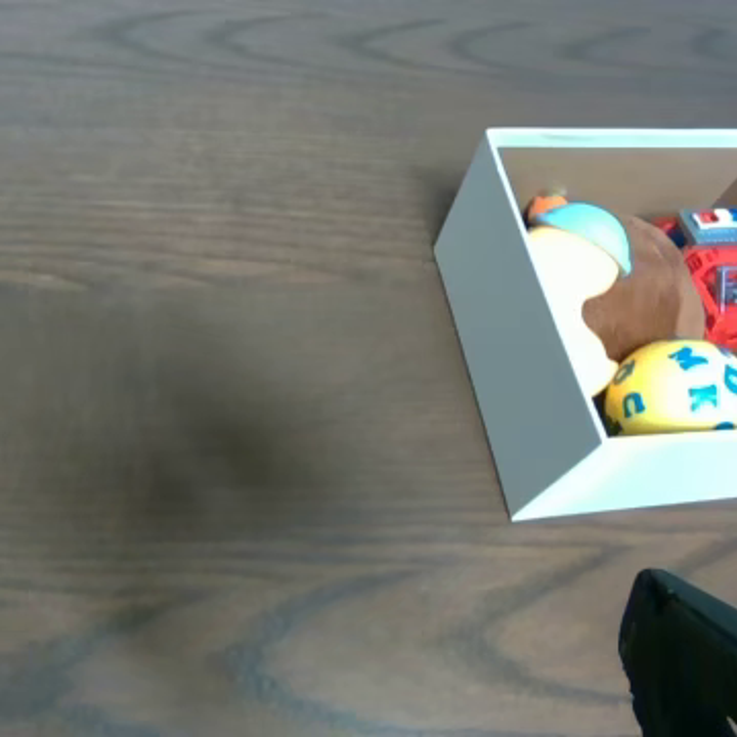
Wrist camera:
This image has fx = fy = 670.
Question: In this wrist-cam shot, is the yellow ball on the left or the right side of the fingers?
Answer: right

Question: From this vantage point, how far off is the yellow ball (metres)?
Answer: 0.314

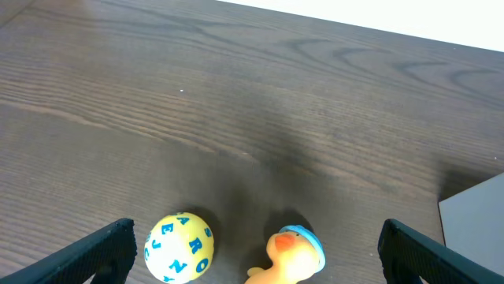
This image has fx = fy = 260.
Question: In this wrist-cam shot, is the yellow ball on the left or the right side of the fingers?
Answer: left

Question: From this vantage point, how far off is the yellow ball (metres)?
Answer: 0.228

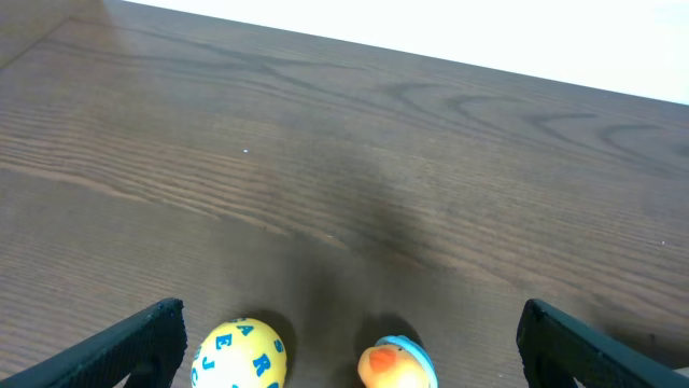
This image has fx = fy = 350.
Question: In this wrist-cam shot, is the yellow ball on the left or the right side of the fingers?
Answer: left

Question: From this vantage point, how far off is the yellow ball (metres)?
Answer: 0.231

